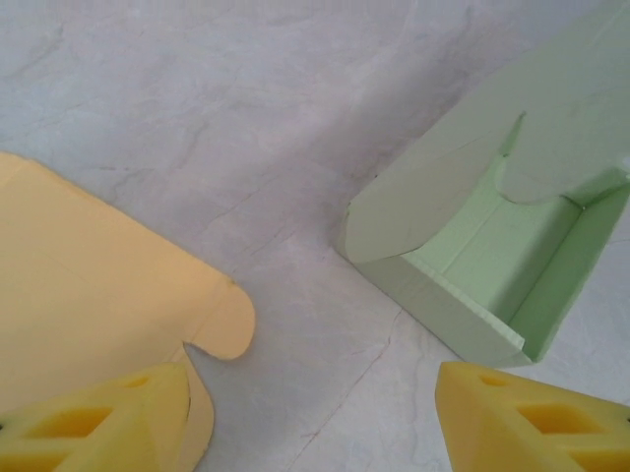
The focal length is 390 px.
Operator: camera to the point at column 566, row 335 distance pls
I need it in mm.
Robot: Looks like 221 millimetres.
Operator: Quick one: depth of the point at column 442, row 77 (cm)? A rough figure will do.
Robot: Maybe 31 centimetres.
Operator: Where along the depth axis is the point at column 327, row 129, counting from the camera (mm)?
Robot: Close to 271 millimetres.
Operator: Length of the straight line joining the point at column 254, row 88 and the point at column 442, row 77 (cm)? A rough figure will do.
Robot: That's roughly 15 centimetres.
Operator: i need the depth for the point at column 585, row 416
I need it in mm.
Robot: About 66 millimetres from the camera.
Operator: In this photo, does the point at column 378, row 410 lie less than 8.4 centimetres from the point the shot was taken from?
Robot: no
